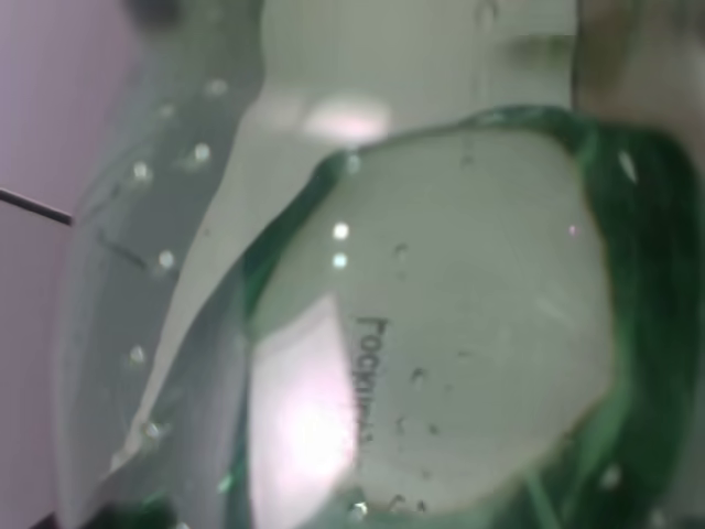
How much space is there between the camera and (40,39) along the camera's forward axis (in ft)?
1.343

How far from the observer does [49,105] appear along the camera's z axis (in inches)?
16.39

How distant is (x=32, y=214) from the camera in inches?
16.48

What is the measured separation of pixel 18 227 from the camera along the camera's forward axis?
1.356 feet

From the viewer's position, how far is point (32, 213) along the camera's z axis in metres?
0.419

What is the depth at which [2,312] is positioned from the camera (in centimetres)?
41.0

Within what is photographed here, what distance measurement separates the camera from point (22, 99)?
40.6cm

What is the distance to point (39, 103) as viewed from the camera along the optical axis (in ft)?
1.353

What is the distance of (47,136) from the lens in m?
0.418
